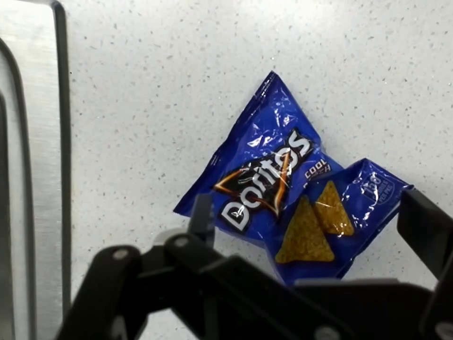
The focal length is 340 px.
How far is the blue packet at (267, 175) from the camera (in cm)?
24.6
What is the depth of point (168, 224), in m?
0.294
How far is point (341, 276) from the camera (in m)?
0.246
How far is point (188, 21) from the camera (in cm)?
25.8
